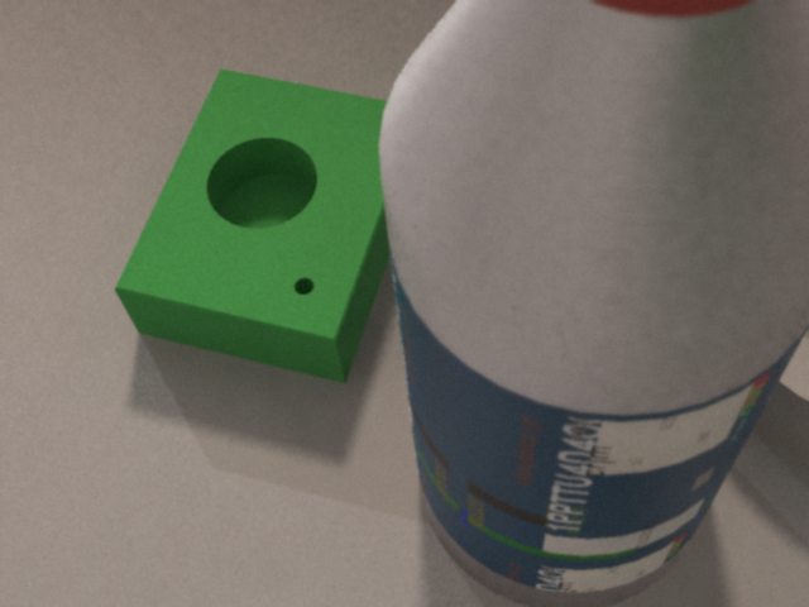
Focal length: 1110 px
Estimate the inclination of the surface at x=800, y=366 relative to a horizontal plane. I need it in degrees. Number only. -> 0
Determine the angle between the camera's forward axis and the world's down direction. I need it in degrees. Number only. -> 30
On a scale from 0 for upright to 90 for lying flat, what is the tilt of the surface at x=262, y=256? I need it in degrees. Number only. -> 90
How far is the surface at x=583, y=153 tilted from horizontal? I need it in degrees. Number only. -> 62
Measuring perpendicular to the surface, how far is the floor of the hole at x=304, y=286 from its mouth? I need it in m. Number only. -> 0.006
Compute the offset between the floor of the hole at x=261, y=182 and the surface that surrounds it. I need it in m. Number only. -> 0.015
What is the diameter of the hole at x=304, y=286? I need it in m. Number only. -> 0.004
